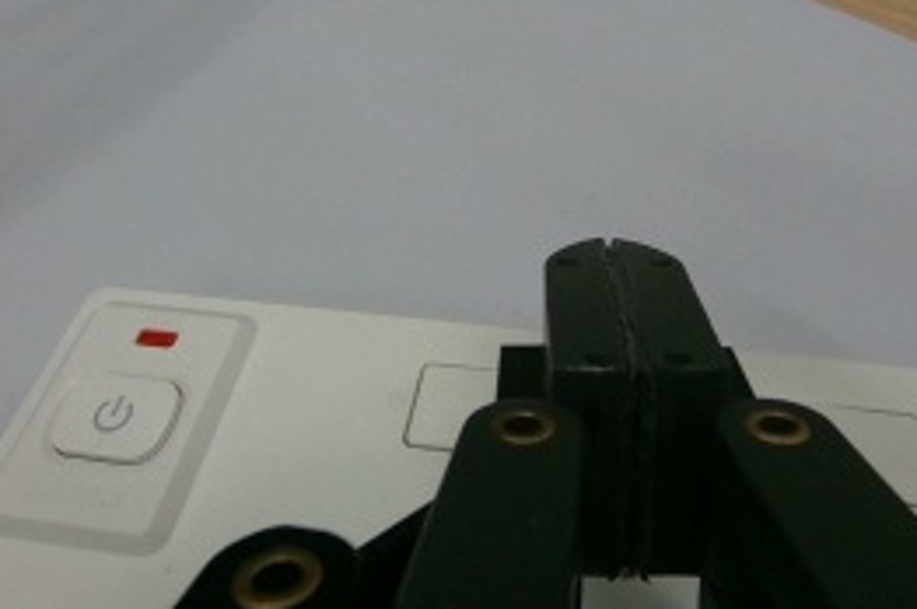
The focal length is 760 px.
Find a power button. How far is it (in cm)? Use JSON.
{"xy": [117, 418], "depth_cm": 11.2}
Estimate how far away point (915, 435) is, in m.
0.11
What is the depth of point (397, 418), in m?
0.11
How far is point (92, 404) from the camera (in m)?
0.11
